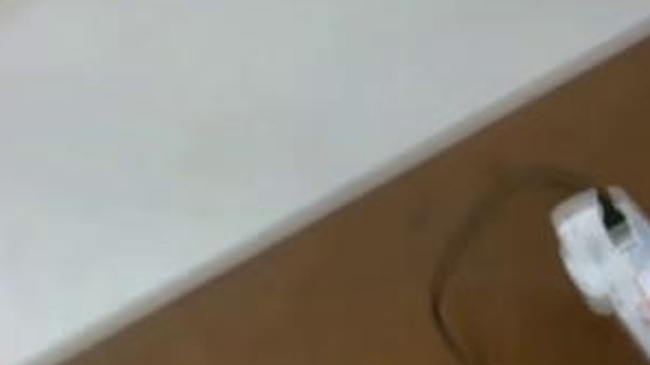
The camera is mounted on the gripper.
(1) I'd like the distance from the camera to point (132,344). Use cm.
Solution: The camera is 80.4 cm from point (132,344).
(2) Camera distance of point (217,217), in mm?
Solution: Approximately 779 mm.
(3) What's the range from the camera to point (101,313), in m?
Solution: Approximately 0.826 m.
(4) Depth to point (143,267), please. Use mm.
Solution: Close to 800 mm.
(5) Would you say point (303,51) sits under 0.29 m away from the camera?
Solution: no
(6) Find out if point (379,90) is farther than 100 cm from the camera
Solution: no
